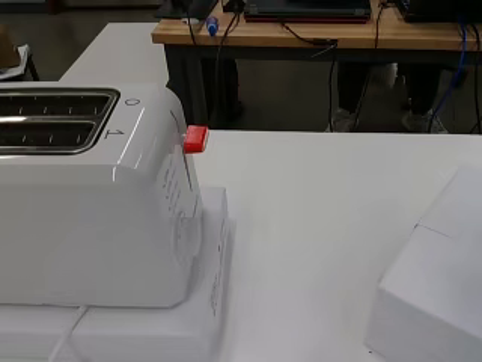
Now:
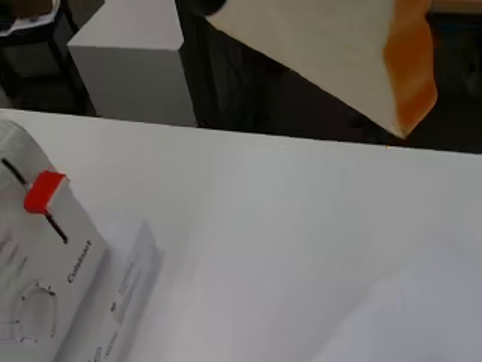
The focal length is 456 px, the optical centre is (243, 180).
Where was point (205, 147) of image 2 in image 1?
[245, 143]
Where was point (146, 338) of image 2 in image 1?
[241, 279]
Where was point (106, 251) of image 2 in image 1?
[202, 211]
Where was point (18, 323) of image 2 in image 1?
[180, 239]
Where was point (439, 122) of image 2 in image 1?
hidden
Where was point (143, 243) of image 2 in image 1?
[223, 209]
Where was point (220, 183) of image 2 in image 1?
[267, 167]
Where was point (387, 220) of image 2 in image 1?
[409, 183]
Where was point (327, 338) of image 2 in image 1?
[387, 263]
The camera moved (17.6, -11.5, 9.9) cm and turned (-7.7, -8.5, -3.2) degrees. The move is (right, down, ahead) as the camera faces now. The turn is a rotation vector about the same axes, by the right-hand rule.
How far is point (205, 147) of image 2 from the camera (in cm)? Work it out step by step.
In image 1: (245, 143)
Lens distortion: small
With the camera's turn undone = (245, 143) rotated by (7.7, 8.5, 3.2) degrees = (318, 81)
Parallax in x = 318 - 205 = 113 px
Pixels from centre = 318 - 243 = 75 px
Depth = (focal length * move right - pixels from centre * move ahead) / parallax = (456 * 17.6 - 75 * 9.9) / 113 = (8025.6 - 742.5) / 113 = 7283.1 / 113 = 64.5 cm
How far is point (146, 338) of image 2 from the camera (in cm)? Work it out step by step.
In image 1: (241, 279)
Lens distortion: small
With the camera's turn undone = (241, 279) rotated by (7.7, 8.5, 3.2) degrees = (305, 218)
Parallax in x = 305 - 146 = 159 px
Pixels from centre = 305 - 243 = 62 px
Depth = (focal length * move right - pixels from centre * move ahead) / parallax = (456 * 17.6 - 62 * 9.9) / 159 = (8025.6 - 613.8) / 159 = 7411.8 / 159 = 46.6 cm
